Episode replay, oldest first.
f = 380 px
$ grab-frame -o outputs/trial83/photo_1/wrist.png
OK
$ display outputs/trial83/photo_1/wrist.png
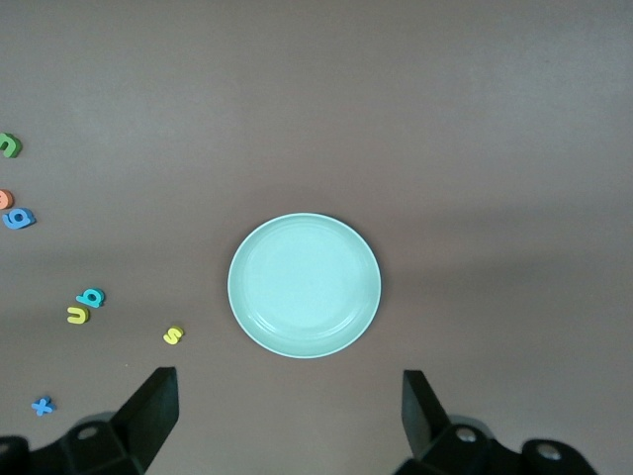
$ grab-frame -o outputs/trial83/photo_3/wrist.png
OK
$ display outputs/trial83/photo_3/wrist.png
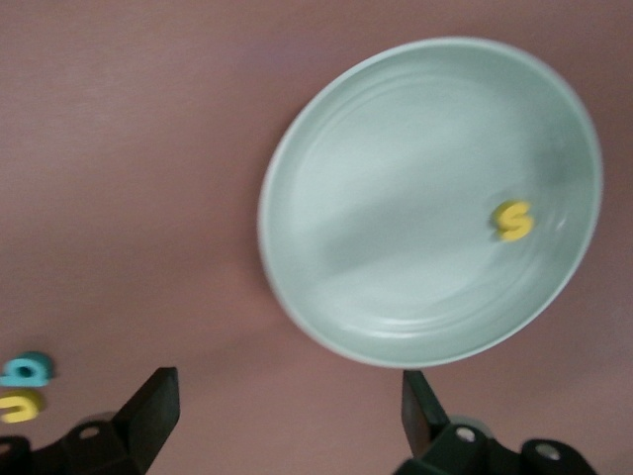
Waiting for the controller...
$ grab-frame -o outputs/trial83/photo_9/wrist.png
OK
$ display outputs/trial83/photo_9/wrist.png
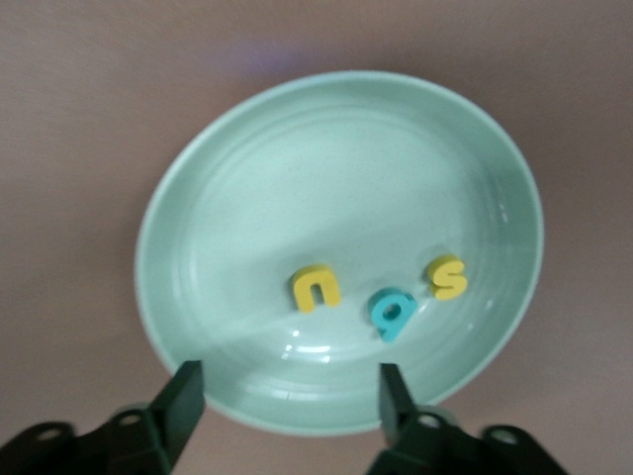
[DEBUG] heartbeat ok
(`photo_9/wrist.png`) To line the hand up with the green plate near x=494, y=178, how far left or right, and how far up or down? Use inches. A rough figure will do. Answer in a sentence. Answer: The lateral and vertical move bringing the gripper in line with the green plate near x=494, y=178 is 4 inches to the right and 3 inches up.
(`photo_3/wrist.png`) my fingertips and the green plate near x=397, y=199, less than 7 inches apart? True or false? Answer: True
